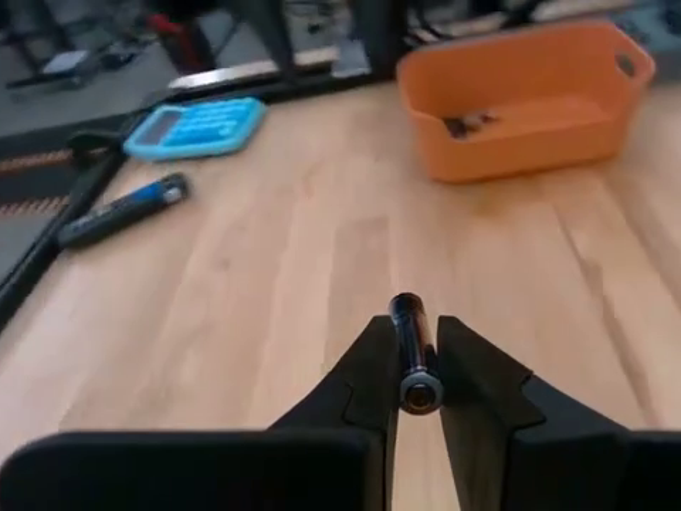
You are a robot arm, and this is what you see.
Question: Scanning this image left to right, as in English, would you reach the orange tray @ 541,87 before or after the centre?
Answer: after

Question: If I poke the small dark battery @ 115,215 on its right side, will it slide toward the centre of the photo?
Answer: no

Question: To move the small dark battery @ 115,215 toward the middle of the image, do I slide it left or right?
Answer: right

